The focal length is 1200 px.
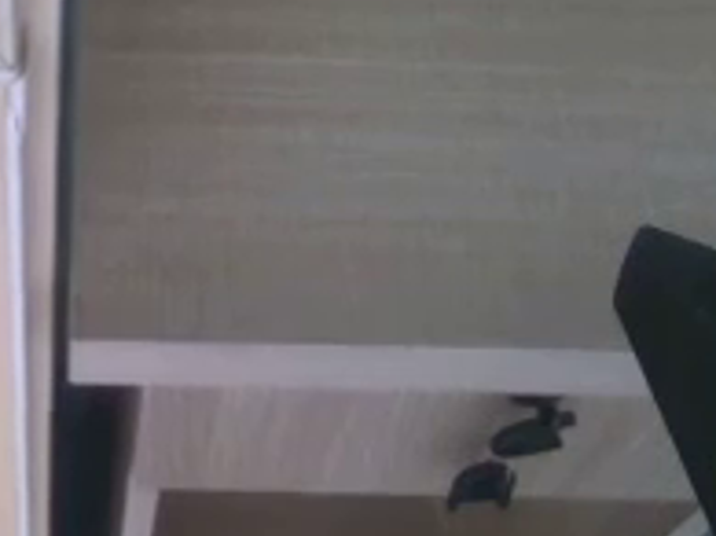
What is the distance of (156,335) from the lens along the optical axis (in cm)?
36.5

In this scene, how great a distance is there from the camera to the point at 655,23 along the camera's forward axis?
49.9 centimetres

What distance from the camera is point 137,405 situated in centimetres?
43.6

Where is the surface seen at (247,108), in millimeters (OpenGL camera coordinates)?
(-40, 55, -429)

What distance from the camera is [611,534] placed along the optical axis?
0.680 meters

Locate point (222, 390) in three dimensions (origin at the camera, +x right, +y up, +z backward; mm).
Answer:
(-48, -43, -416)

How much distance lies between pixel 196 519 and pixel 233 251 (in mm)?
576

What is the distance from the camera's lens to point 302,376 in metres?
0.383

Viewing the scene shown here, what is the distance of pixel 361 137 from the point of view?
0.432 meters

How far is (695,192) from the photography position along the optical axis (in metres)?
0.451

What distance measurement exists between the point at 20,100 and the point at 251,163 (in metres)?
0.136

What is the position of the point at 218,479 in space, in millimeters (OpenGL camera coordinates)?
(-56, -84, -476)

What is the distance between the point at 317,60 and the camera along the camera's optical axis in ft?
1.476

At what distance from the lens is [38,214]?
1.071ft

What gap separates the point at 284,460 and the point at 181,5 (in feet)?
0.573

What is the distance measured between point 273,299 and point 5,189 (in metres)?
0.103
